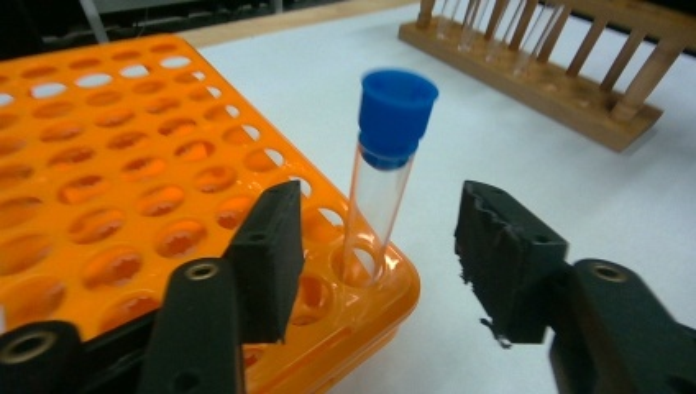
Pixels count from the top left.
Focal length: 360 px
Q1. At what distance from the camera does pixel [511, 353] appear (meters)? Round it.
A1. Around 0.15 meters

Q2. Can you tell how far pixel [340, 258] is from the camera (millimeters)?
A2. Around 126 millimeters

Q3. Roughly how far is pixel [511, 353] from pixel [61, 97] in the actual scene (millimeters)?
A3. Around 252 millimeters

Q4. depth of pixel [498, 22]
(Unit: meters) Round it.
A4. Around 0.35 meters

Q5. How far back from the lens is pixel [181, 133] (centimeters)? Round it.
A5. Around 17 centimeters

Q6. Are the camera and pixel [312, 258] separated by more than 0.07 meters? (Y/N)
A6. Y

